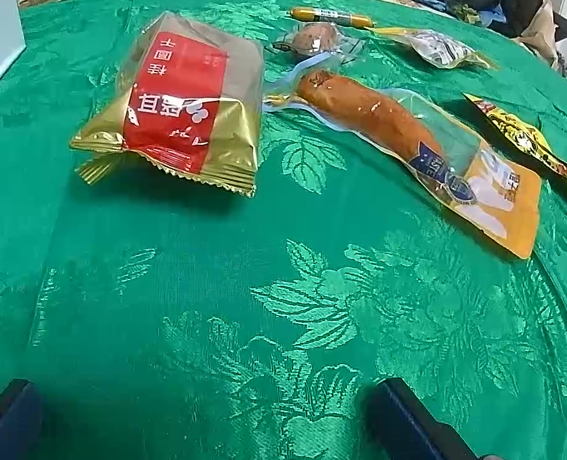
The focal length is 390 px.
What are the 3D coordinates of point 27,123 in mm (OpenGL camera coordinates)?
(-154, 72, -197)

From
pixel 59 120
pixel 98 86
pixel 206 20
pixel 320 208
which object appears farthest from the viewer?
pixel 206 20

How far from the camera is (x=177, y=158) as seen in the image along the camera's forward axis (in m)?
0.140

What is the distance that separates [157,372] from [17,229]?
0.094 m

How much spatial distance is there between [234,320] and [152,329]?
2.8cm

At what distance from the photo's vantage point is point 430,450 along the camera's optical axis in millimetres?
76

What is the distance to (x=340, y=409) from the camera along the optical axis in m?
0.112

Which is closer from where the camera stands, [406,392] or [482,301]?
[406,392]

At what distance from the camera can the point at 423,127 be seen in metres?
0.213

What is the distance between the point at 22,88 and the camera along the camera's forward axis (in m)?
0.232

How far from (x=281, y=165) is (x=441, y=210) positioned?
0.085 metres

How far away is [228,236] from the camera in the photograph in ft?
0.504

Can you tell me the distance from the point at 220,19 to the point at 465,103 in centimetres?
25.2

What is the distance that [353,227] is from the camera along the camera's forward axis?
168 millimetres

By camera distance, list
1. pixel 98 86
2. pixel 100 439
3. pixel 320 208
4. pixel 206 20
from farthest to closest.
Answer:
pixel 206 20 → pixel 98 86 → pixel 320 208 → pixel 100 439

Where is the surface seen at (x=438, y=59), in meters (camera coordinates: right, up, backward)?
(0.154, 0.163, -0.326)

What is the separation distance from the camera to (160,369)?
0.111 metres

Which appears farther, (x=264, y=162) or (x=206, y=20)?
(x=206, y=20)

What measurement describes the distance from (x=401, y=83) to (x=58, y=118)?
0.849 ft

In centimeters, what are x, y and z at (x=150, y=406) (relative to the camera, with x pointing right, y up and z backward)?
(-3.8, -5.3, -10.2)

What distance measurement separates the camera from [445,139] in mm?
217

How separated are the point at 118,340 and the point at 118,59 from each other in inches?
9.72

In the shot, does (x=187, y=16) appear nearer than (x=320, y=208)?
No
